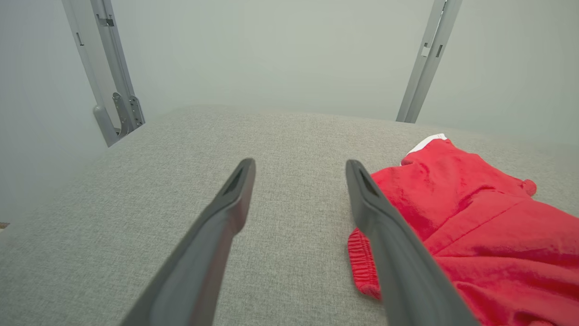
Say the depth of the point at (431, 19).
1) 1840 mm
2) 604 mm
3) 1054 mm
2
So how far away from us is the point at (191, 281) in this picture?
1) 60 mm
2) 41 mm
1
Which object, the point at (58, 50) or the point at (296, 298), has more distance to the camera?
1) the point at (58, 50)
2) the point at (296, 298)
1
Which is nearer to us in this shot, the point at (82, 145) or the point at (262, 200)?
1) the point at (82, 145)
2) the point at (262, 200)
2
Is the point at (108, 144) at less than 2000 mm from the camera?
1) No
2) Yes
2
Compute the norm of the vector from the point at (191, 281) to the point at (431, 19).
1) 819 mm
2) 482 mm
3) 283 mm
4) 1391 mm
1
